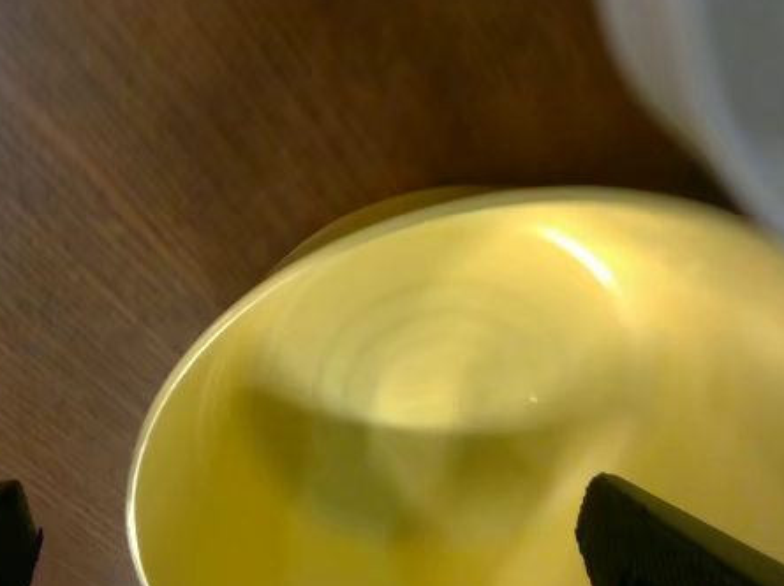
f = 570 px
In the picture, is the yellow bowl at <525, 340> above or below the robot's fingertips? Above.
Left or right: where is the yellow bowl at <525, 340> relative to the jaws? Right.
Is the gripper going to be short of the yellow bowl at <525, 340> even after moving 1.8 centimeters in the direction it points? Yes.
